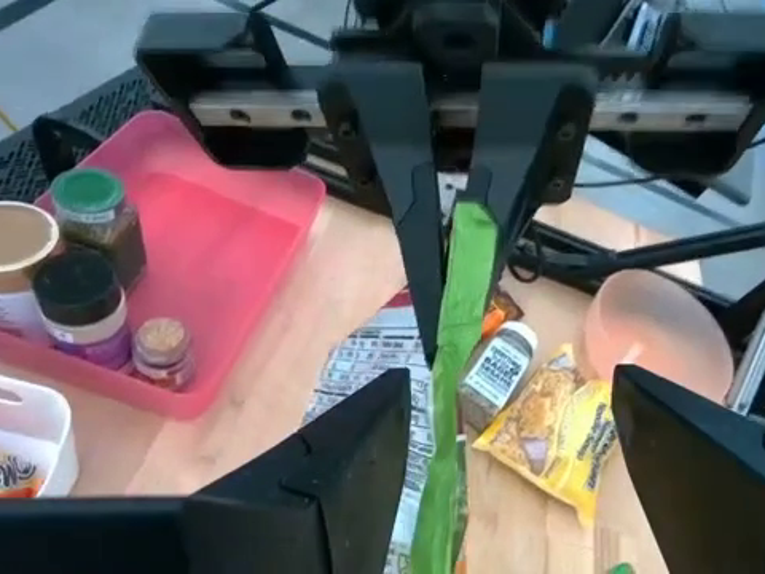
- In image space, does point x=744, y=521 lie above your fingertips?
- no
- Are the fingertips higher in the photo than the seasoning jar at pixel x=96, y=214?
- no
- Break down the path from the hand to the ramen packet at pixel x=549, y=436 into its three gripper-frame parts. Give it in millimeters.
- 68 mm right, 221 mm down, 291 mm forward
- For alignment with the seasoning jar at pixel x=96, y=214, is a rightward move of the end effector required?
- no
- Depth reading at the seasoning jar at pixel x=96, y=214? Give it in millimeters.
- around 361 mm
